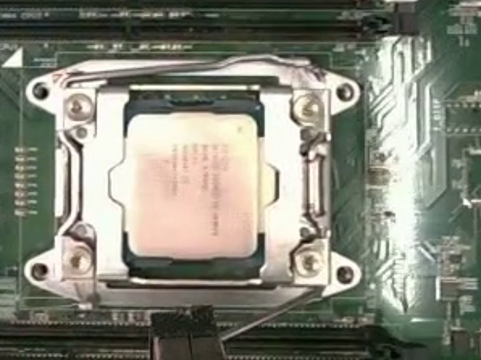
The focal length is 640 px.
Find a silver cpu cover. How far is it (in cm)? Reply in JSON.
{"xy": [191, 199], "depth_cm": 19.0}
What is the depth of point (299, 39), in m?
0.198
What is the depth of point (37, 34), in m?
0.199
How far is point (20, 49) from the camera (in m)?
0.201
